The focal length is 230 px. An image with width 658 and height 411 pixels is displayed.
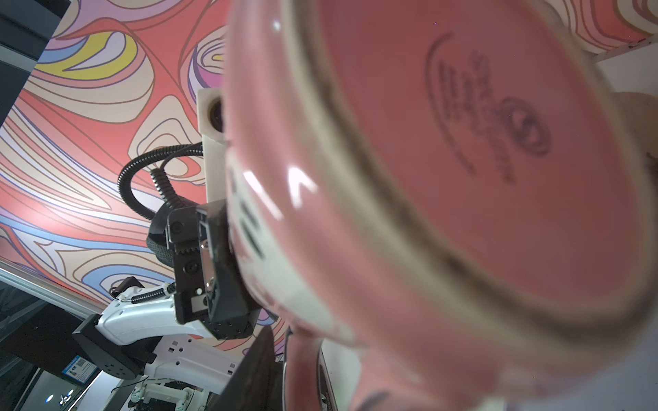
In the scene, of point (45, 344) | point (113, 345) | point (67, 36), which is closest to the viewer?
point (113, 345)

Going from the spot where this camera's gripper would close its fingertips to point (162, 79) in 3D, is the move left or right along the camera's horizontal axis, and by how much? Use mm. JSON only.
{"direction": "left", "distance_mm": 409}

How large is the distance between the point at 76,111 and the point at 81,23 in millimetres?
200

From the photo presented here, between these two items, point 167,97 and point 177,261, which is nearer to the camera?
point 177,261

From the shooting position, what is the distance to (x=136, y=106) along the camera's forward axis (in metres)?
0.613

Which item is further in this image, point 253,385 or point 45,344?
point 45,344

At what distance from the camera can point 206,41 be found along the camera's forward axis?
0.623 metres

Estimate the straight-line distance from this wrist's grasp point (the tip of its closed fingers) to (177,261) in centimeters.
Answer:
10.6

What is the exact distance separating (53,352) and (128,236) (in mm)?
373

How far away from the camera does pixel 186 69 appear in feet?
2.044

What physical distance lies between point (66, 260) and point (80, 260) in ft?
0.108

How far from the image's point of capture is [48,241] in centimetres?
61.9

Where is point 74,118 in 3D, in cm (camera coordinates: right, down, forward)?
(-62.1, -20.8, 59.2)

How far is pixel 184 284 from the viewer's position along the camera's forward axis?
15.0 centimetres

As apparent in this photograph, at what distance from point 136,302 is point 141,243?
1.430 ft

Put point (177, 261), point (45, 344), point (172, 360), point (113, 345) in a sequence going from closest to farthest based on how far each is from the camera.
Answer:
point (177, 261), point (113, 345), point (172, 360), point (45, 344)

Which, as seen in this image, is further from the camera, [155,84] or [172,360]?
[155,84]

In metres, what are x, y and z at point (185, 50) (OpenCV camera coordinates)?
(-0.348, -0.387, 0.617)

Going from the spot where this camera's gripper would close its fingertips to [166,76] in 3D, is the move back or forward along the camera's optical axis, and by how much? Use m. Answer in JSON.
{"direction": "forward", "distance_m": 0.523}

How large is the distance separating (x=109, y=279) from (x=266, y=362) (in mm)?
829

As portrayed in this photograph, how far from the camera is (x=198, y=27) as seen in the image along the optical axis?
615 millimetres

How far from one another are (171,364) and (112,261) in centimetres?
46.6

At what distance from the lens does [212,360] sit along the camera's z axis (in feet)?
1.278

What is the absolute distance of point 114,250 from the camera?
0.650 meters

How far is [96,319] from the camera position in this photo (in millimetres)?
314

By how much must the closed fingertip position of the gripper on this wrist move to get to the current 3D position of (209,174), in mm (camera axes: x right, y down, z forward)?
(-76, -71, 72)

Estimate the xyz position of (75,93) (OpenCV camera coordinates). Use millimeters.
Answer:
(-611, -267, 585)
